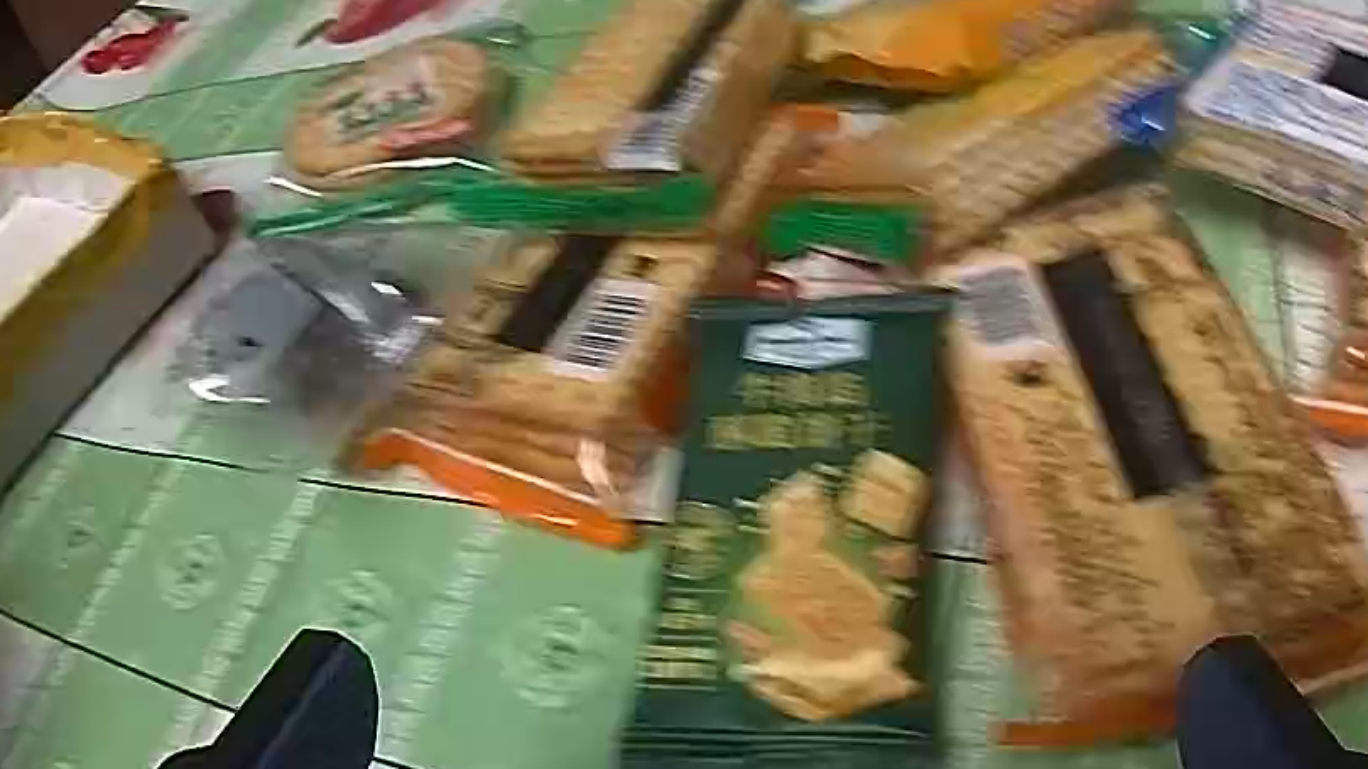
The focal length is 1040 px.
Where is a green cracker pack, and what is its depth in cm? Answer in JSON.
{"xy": [786, 659], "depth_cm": 15.8}
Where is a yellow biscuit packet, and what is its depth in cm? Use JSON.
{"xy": [955, 26], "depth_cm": 23.2}
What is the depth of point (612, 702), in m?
0.17
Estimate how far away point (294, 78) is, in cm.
38.5
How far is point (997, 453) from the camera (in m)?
0.17
